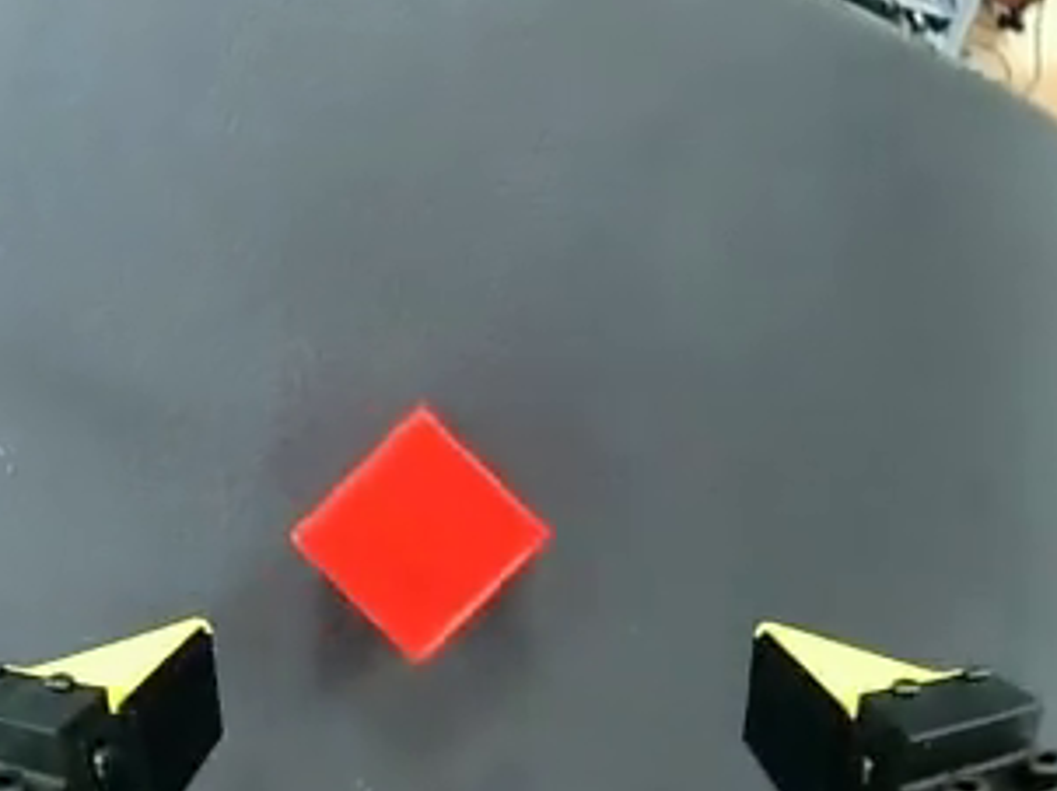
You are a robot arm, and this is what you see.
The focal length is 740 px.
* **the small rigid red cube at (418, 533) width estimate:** 2.9 centimeters.
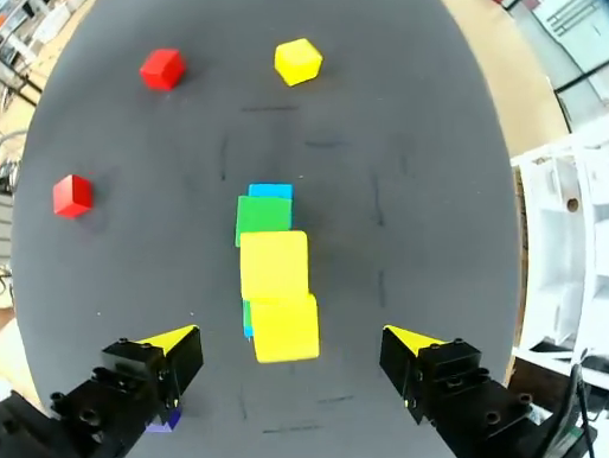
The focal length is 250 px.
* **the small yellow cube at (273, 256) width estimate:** 2.9 centimeters.
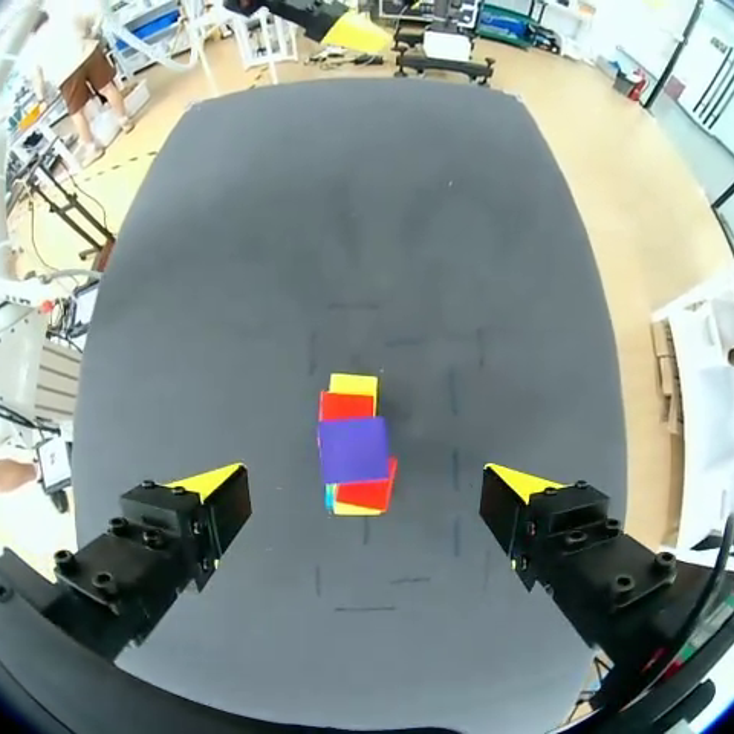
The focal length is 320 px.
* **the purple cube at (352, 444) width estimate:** 3.5 centimeters.
